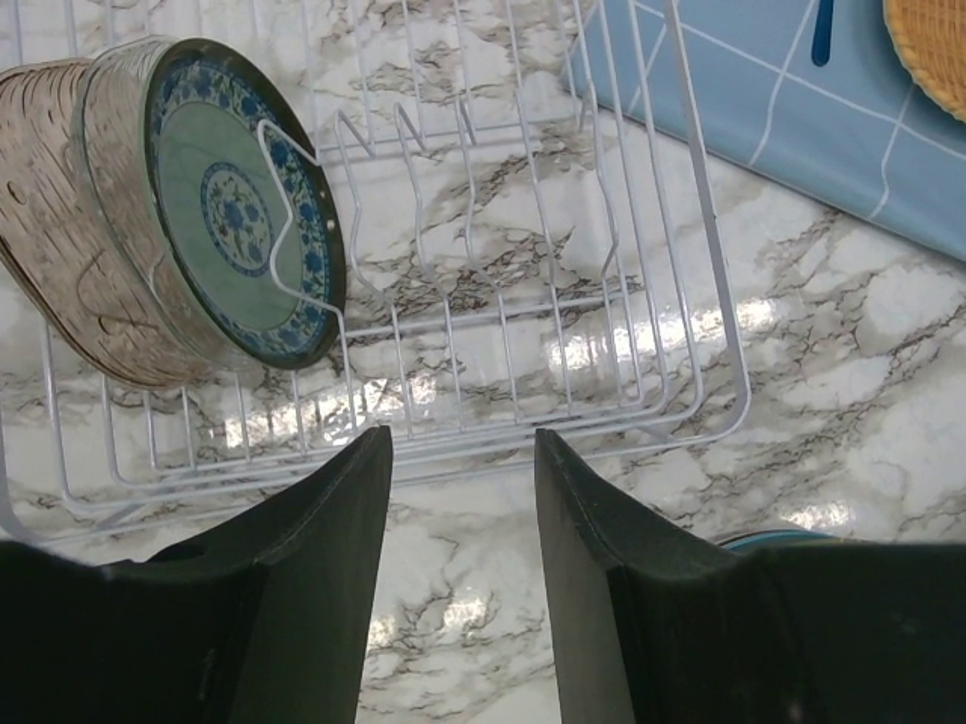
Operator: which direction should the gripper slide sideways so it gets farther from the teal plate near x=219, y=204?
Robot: Right.
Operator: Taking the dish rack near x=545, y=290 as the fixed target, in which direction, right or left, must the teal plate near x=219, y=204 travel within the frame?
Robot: Right.
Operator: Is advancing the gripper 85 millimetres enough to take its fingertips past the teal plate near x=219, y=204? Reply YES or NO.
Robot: NO.
